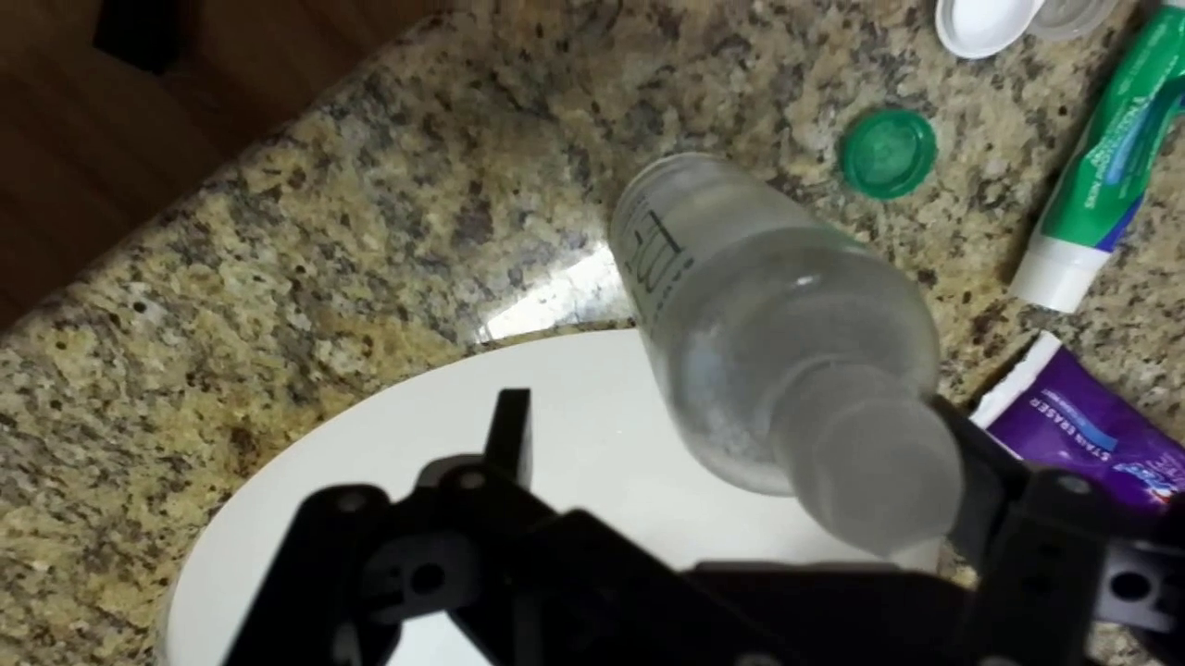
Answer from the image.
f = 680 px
- After a left-right flip of the image, is the green tube at 1096,200 to the right or left of the green cap at 891,146?
= left
- Seen through the front of a slide of this image, which side holds the purple tube at 1051,413, right or left?
= right
- When pixel columns are numbered from the right, which object has the smaller column index, the green tube at 1096,200 or the green cap at 891,146?
= the green tube
- For the slowest grab of the purple tube at 1051,413, should the gripper parked at the right or left edge of the picture be used?
= left
